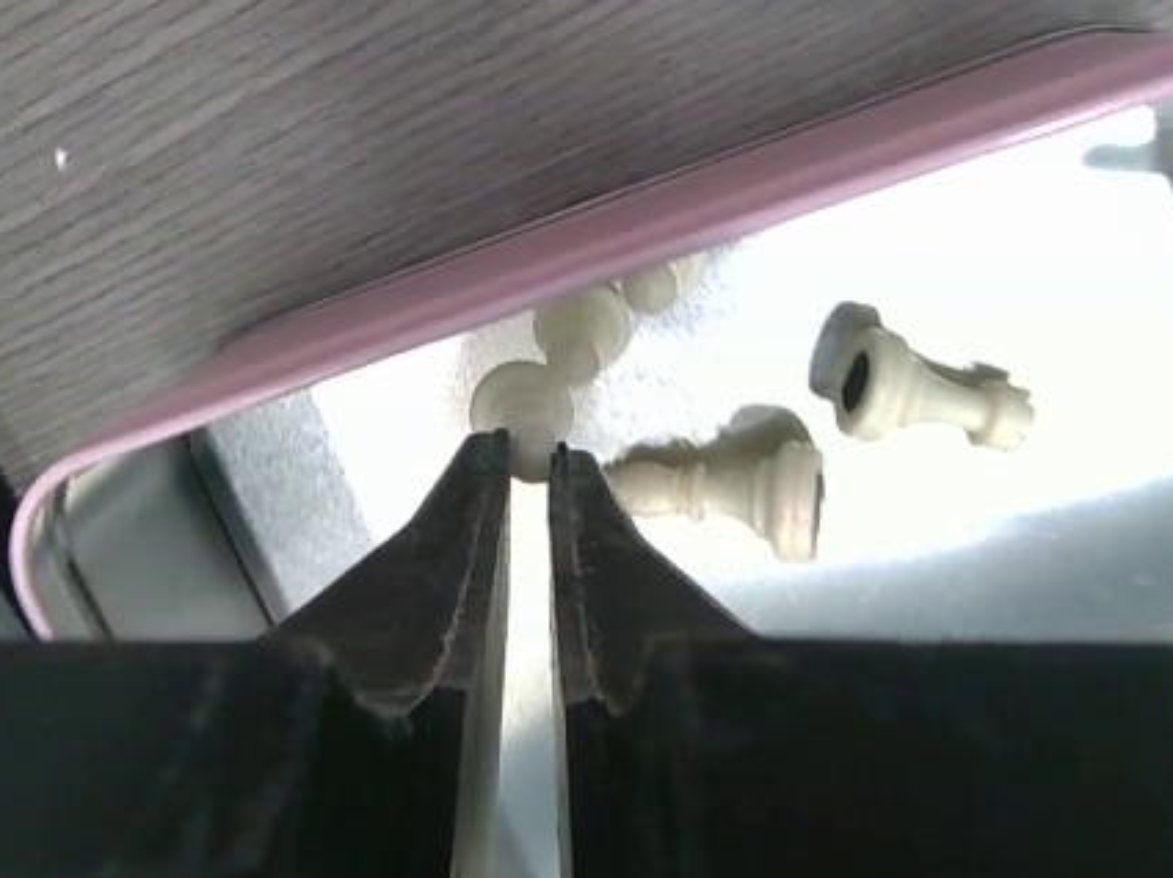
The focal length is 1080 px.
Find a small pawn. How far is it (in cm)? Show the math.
Location: (884, 390)
Opposite edges: (820, 353), (1013, 448)
Apparent span = √((1013 − 820)² + (448 − 353)²) = 215 px
Actual span ≈ 3.3 cm
Depth = focal length × actual span ÷ apparent span = 1080 × 3.3 ÷ 215 = 16.6 cm
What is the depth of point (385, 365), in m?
0.189
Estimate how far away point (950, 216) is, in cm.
16.8
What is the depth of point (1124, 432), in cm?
17.4
